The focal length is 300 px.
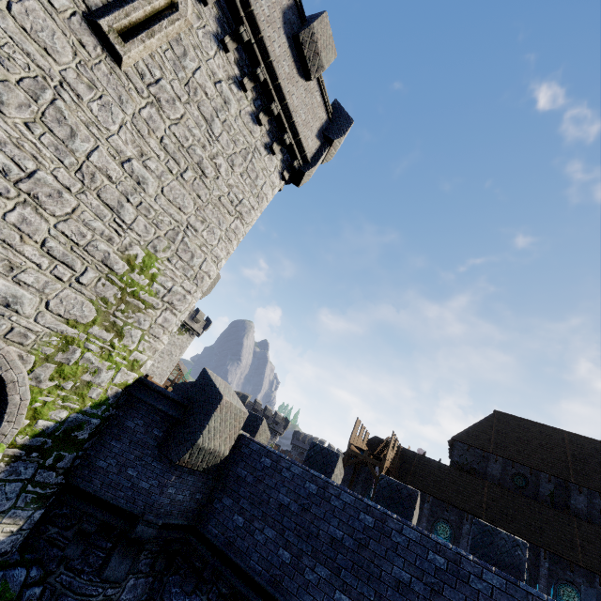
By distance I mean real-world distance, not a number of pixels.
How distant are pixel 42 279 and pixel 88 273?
0.78 m

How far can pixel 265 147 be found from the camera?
1013 cm

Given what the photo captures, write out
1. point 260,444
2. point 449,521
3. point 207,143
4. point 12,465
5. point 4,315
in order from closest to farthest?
point 4,315, point 12,465, point 207,143, point 260,444, point 449,521

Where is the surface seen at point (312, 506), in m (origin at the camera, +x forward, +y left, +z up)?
(7.43, -0.29, -5.09)

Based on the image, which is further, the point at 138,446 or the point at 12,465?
the point at 138,446

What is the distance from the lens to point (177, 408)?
7.83m

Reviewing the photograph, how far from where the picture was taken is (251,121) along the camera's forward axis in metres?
9.45

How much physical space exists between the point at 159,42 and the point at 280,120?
4.23 meters

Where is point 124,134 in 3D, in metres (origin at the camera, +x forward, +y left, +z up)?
(6.55, 3.84, 3.61)

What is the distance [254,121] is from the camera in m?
9.55

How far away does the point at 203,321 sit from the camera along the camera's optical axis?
48656mm

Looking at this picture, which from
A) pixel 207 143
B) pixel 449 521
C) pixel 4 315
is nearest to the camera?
pixel 4 315

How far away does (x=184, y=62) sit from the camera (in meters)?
7.41

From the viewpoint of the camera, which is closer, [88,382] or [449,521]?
[88,382]

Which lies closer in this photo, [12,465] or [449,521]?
[12,465]

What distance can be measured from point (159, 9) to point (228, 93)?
2.27 meters

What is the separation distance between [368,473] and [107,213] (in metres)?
31.8

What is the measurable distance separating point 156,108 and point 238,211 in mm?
3333

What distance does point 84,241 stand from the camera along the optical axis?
622 centimetres

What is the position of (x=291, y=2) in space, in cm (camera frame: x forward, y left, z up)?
(958, 28, 950)

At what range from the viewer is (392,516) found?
6.74m

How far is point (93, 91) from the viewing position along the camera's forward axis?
597 cm

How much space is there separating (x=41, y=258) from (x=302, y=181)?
893 centimetres
